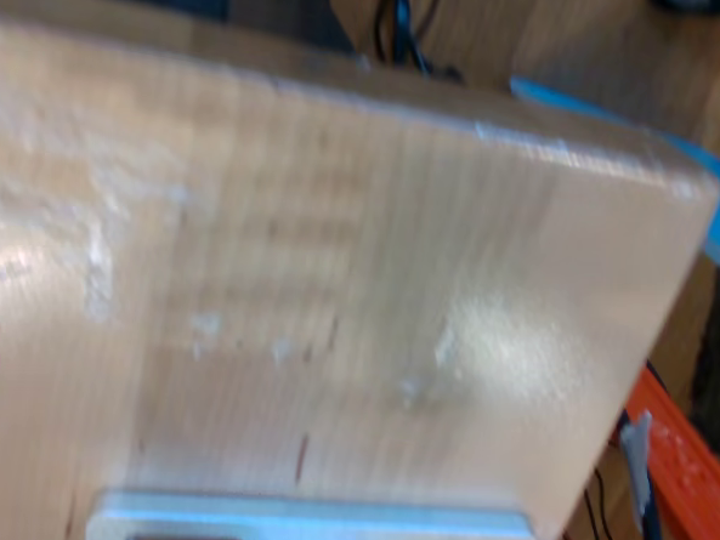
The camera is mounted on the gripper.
The distance from the camera to point x=423, y=517 is 232 mm.
Looking through the camera, point x=555, y=278 is about 201 mm away.
From the camera's viewpoint, the farther of point x=230, y=90 and point x=583, y=274 is point x=583, y=274.
The distance between the lens and point x=250, y=231 is 182 mm.
